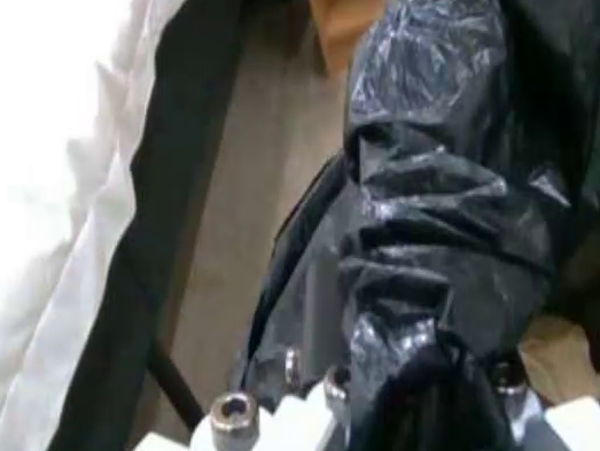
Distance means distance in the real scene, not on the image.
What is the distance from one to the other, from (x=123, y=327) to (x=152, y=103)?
212mm

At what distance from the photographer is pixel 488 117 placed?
0.128 meters

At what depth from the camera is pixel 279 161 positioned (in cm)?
103.4

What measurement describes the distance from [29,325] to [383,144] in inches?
11.60

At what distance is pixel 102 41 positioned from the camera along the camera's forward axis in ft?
1.495

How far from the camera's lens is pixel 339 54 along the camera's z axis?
1.126m

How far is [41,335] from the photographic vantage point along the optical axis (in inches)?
14.22

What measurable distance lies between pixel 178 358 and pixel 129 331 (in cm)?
30.0

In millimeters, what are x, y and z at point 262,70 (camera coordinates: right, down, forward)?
(-81, -256, 1254)

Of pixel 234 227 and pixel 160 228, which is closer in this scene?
pixel 160 228

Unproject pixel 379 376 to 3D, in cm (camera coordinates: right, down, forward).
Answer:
(1.4, 2.0, 9.7)

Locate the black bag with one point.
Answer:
(441, 216)

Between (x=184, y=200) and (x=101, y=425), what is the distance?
0.268 metres

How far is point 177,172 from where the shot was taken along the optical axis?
698 mm

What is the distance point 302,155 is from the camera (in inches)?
40.38

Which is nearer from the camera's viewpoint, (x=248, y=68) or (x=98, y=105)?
(x=98, y=105)

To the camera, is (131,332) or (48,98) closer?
(48,98)

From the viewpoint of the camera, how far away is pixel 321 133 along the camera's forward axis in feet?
3.419
